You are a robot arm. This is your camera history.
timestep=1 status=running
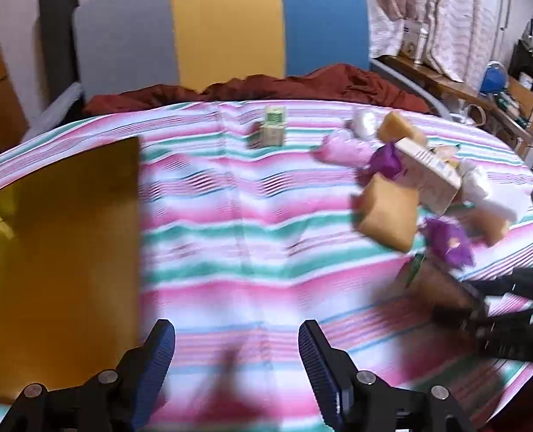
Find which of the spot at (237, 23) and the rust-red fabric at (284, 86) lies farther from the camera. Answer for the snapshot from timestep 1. The spot at (237, 23)
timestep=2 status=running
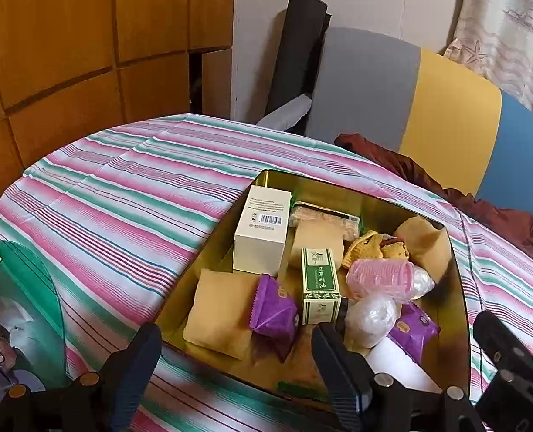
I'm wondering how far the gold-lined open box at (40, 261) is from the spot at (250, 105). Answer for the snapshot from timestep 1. Around 400 millimetres
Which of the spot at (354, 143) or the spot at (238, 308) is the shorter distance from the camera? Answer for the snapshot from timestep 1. The spot at (238, 308)
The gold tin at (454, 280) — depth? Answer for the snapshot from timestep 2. Around 244 millimetres
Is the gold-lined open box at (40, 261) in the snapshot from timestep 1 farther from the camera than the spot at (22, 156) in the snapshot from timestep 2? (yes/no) No
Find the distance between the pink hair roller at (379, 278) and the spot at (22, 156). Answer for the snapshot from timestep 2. Around 739 millimetres
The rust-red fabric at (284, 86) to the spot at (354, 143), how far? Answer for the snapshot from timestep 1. Around 246 millimetres
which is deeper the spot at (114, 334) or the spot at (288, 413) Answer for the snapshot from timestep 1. The spot at (114, 334)
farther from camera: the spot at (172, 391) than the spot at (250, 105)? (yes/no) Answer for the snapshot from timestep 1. No
